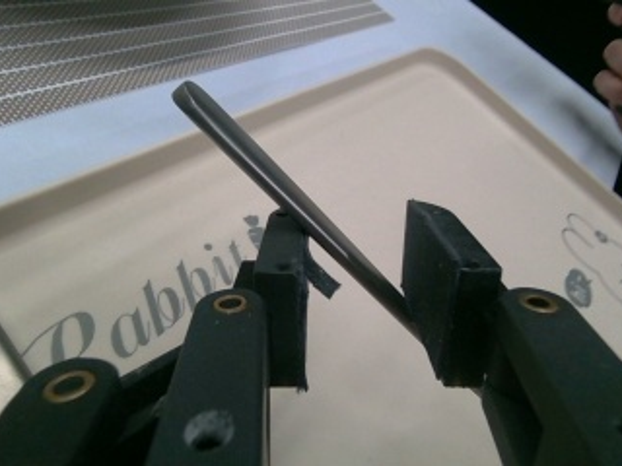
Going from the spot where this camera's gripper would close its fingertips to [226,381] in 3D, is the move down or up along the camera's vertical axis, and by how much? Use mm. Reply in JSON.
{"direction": "down", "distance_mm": 18}

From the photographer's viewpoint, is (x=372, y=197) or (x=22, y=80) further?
(x=372, y=197)

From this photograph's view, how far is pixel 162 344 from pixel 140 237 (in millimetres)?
39

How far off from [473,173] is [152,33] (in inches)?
7.92

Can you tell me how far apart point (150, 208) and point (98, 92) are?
0.067 metres

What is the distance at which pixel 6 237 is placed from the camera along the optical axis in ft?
0.415

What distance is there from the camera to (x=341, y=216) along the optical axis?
19.4 cm

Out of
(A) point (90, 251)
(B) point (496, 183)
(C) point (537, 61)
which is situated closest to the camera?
(A) point (90, 251)

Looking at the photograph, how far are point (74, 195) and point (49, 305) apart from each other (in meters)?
0.038

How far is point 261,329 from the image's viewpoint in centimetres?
6.7

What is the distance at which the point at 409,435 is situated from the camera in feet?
0.484

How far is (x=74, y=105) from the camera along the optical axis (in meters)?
0.172

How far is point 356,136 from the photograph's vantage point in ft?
0.771

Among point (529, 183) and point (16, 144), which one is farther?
point (529, 183)

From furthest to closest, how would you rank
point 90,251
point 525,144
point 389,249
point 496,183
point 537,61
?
point 537,61 → point 525,144 → point 496,183 → point 389,249 → point 90,251

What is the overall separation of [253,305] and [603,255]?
0.282 meters

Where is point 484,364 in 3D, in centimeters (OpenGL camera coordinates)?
(3.3, -2.5, -8.0)

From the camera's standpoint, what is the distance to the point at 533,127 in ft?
1.038

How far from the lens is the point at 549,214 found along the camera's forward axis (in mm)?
273

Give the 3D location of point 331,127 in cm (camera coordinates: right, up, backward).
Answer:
(1.1, 5.8, -23.0)

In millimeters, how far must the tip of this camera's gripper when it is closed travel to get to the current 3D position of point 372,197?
104

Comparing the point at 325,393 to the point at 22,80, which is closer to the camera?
the point at 325,393

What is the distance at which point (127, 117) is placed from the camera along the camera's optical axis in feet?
0.591

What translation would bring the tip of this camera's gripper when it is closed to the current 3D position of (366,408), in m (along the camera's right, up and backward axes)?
(0.008, -0.059, -0.035)

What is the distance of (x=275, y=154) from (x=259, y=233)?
1.89 inches

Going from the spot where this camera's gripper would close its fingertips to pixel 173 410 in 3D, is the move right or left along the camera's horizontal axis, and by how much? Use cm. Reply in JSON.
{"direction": "left", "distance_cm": 2.8}

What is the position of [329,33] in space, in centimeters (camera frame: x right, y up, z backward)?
(1.3, 14.3, -30.1)
